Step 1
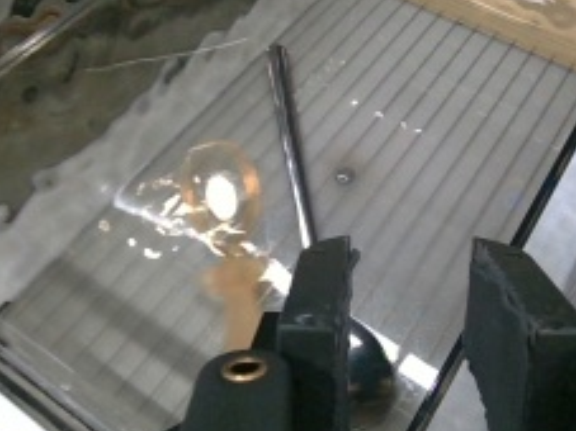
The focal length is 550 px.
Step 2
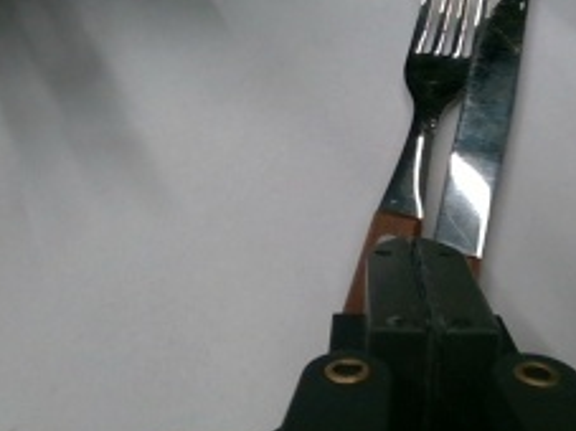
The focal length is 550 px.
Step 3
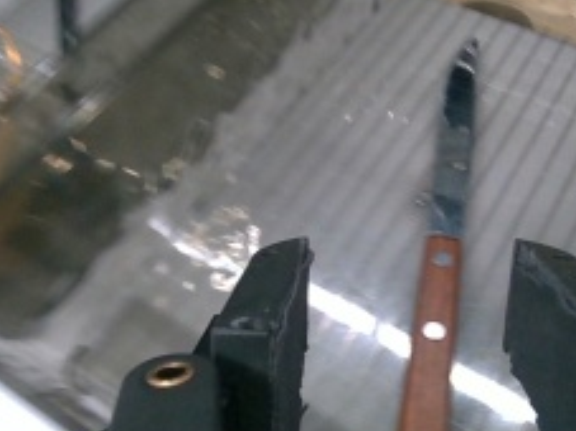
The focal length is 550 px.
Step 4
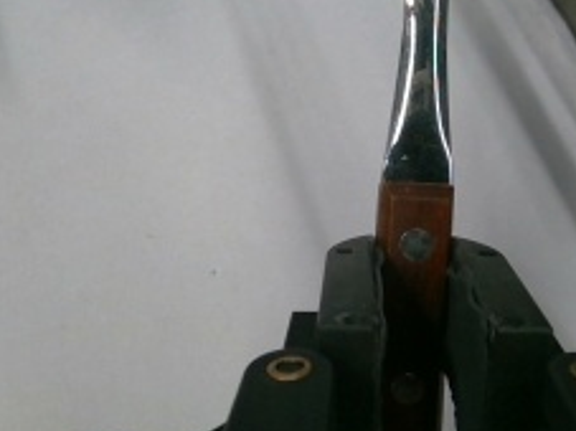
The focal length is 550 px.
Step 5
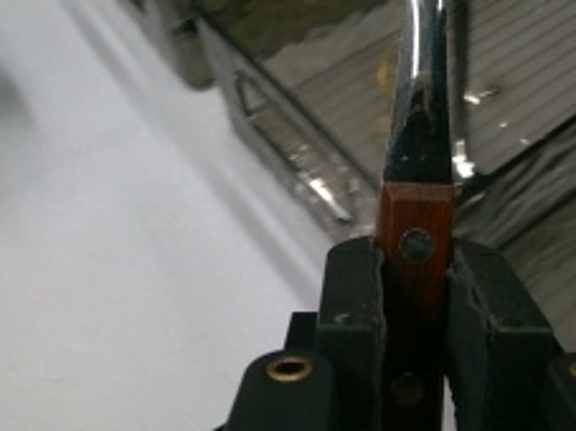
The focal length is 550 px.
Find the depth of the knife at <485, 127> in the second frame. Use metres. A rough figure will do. The distance from the camera to the knife at <485, 127> in the second frame is 0.15 metres.
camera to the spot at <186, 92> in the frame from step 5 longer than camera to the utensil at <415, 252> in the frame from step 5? Yep
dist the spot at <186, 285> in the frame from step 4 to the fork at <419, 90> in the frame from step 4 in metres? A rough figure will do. The vector from the spot at <186, 285> in the frame from step 4 to the fork at <419, 90> in the frame from step 4 has a length of 0.10 metres.
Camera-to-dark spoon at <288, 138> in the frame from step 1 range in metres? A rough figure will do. The range from the camera to the dark spoon at <288, 138> in the frame from step 1 is 0.25 metres.
